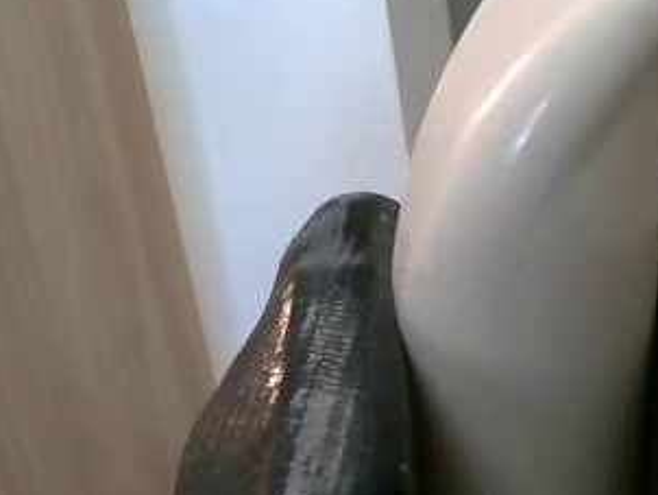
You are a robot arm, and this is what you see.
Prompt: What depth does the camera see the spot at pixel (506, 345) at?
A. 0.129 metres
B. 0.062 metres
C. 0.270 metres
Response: B. 0.062 metres

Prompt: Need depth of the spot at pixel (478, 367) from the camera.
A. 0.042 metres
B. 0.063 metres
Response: B. 0.063 metres

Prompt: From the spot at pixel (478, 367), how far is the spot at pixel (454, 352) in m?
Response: 0.002 metres

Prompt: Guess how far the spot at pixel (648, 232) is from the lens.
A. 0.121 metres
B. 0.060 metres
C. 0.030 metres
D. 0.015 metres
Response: B. 0.060 metres

